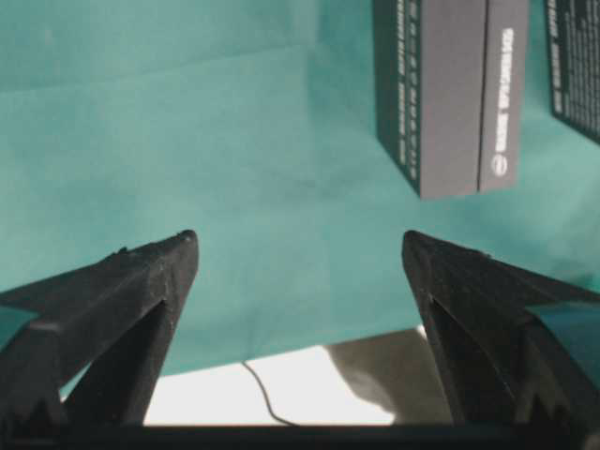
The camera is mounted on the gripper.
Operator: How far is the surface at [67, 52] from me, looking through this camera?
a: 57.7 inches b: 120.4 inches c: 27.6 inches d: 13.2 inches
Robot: d
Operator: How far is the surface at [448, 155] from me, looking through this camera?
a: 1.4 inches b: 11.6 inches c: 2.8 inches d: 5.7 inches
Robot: b
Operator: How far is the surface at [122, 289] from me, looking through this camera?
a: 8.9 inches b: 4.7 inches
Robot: b
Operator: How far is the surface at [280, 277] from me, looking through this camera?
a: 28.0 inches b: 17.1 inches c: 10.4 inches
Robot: b
